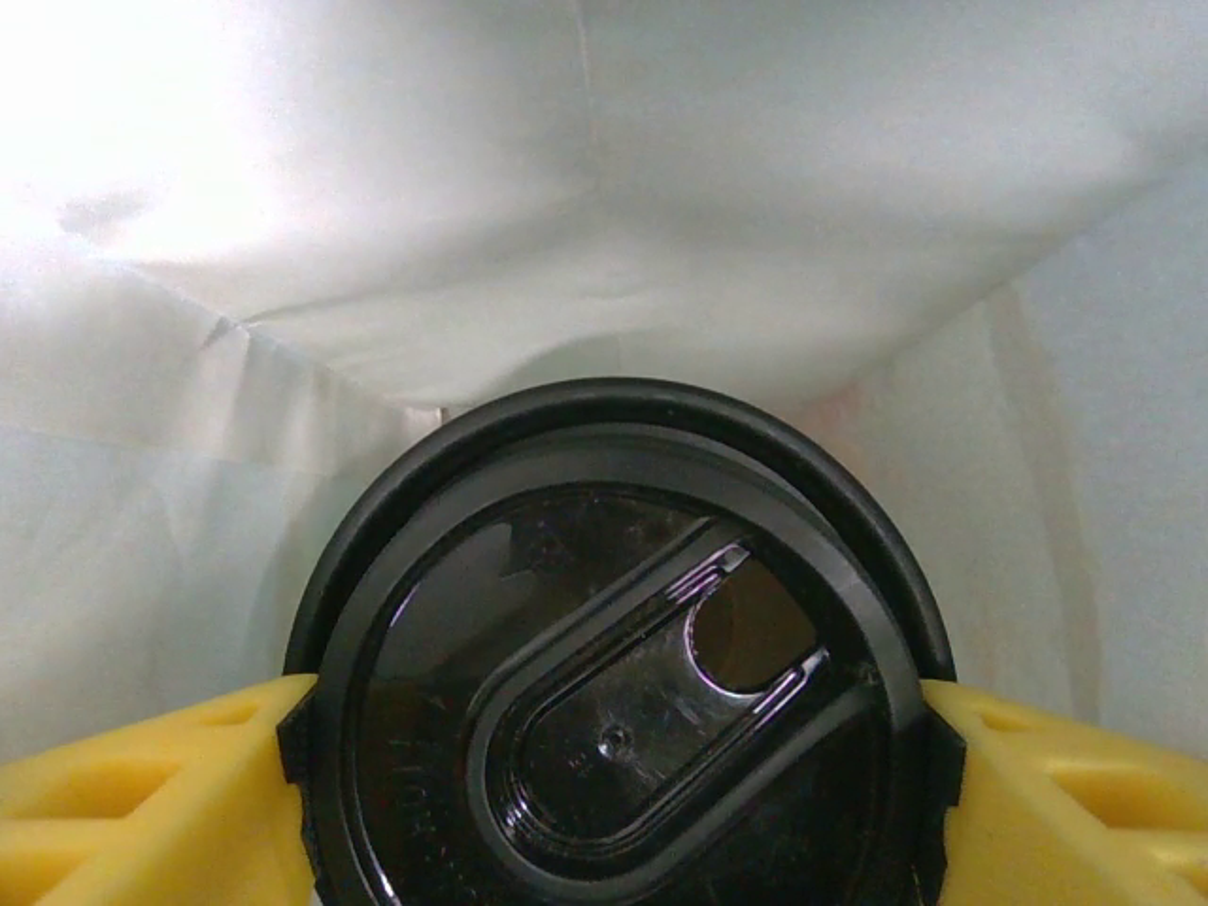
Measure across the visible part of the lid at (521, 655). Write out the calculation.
Physical size ≈ 7.2 cm
Edge pixels: (291, 655), (914, 655)
Size in the image = 914 - 291 = 623 px
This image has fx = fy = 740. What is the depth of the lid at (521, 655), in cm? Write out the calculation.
Distance = focal length · physical size / size in the image = 740 · 7.2 / 623 = 8.6 cm
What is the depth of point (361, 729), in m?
0.083
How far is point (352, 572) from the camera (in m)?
0.090
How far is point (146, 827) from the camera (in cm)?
5.9
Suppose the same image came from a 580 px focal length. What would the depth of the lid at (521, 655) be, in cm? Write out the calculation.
Distance = focal length · physical size / size in the image = 580 · 7.2 / 623 = 6.7 cm
